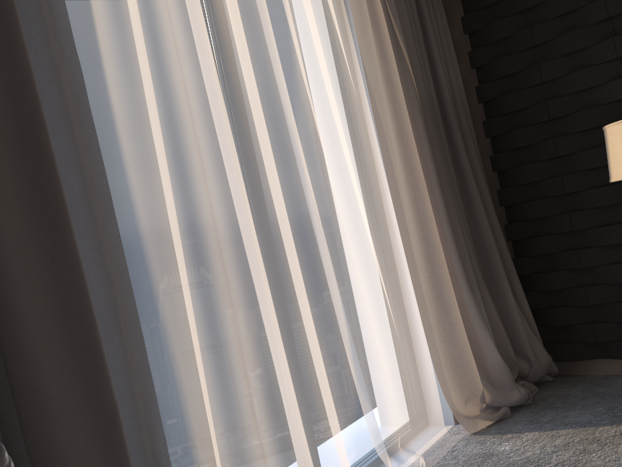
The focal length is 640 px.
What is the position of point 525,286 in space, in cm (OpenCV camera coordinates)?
(121, 30, 348)

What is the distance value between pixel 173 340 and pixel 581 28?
2.49 metres

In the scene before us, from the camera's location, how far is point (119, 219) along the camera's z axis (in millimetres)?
1739

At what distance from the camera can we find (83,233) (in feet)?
5.08

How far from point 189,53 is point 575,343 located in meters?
2.47

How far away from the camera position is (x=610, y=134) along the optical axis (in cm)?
240

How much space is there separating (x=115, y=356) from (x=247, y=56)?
43.7 inches

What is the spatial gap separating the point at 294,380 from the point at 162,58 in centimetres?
111

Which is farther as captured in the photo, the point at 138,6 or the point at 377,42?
the point at 377,42

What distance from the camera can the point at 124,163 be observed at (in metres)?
1.79

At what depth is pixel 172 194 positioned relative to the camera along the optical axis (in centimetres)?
184

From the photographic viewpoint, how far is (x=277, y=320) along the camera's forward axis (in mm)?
2182

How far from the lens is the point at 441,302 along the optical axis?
9.58ft

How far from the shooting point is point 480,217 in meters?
3.27

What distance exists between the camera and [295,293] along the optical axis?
7.09 ft

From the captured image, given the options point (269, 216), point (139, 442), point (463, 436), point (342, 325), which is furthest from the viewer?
point (463, 436)

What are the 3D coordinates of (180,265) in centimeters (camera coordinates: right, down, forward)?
(-36, 9, 181)

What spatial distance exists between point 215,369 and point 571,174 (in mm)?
2156

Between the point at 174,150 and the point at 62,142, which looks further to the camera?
the point at 174,150

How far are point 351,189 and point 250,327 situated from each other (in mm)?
812

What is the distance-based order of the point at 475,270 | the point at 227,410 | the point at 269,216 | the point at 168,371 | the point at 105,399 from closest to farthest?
the point at 105,399 < the point at 168,371 < the point at 227,410 < the point at 269,216 < the point at 475,270

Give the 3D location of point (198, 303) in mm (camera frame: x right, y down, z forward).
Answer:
(-330, 207, 1940)

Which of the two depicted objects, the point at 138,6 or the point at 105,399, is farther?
the point at 138,6
